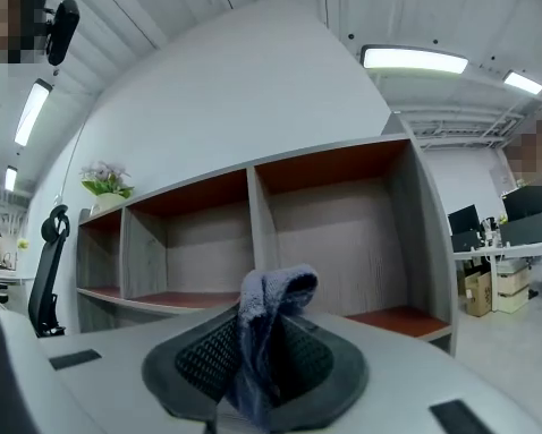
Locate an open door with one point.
I can't spot any open door.
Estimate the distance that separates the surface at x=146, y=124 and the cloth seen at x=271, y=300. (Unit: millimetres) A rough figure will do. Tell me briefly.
About 813 millimetres apart.
